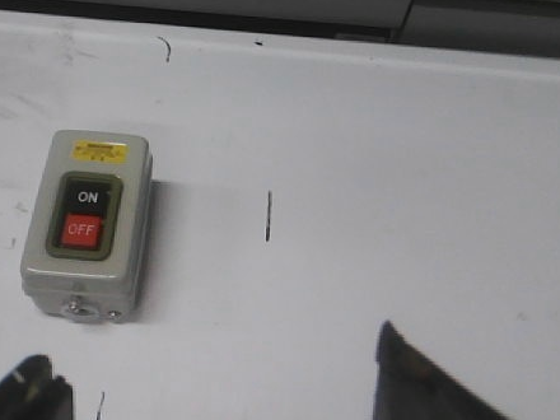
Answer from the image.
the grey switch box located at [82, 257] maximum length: 10.5 centimeters
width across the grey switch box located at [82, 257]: 6.1 centimeters
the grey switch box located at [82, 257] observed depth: 31.3 centimeters
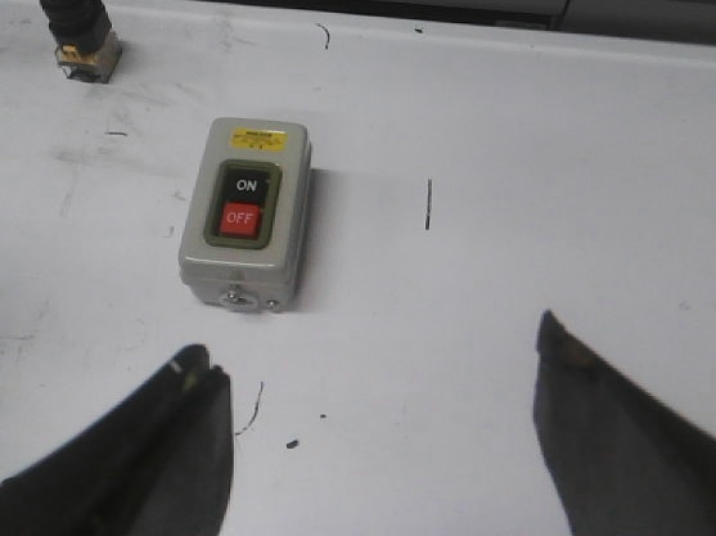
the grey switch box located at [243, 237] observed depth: 31.6 centimeters
